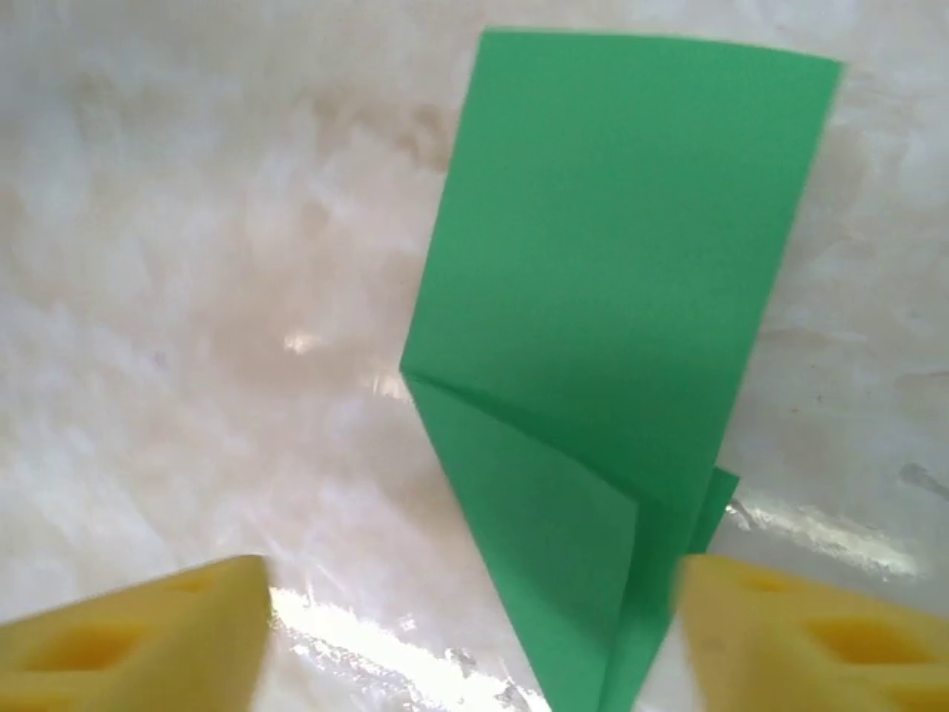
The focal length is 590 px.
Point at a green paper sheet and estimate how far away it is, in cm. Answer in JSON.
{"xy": [541, 295], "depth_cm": 17.3}
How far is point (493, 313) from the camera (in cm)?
17.5
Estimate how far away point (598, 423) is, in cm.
16.6
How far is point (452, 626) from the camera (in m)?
0.170
